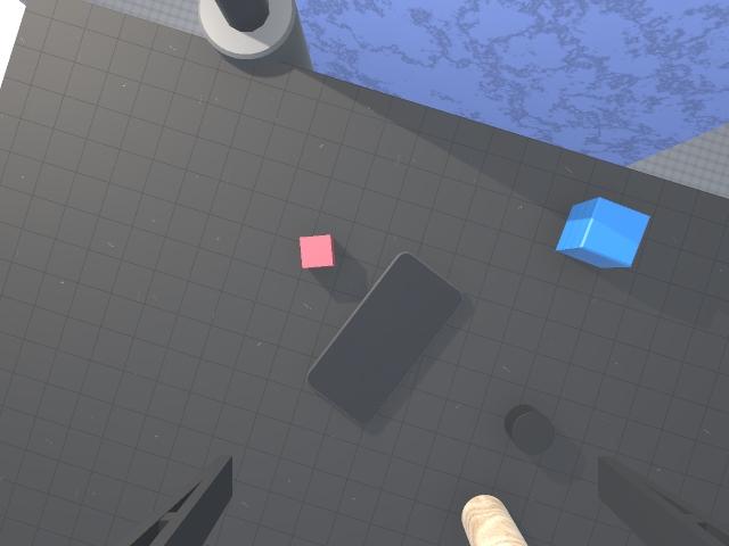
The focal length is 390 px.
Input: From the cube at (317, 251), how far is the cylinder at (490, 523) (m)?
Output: Around 0.273 m.
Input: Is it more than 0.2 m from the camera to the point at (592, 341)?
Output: Yes.
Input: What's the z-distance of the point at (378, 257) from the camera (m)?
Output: Around 0.373 m.
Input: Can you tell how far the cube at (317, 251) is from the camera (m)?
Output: Around 0.346 m.
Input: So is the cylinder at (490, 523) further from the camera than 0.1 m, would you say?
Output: Yes.
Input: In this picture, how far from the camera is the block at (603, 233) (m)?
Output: Around 0.326 m.
